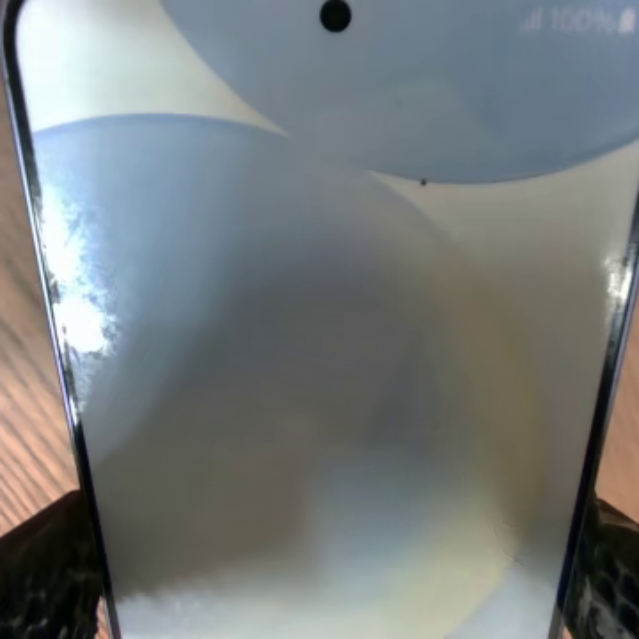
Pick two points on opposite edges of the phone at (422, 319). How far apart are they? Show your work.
Actual size ≈ 7.5 cm
Edges: (52, 319), (629, 319)
Size in pixels = 629 - 52 = 577 px
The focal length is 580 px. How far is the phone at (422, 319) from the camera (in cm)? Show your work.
Distance = focal length × actual size / size in pixels = 580 × 7.5 / 577 = 7.5 cm
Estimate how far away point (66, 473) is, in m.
0.18
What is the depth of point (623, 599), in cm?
7.5
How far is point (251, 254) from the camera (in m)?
0.07
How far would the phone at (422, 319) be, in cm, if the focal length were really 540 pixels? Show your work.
Distance = focal length × actual size / size in pixels = 540 × 7.5 / 577 = 7.0 cm
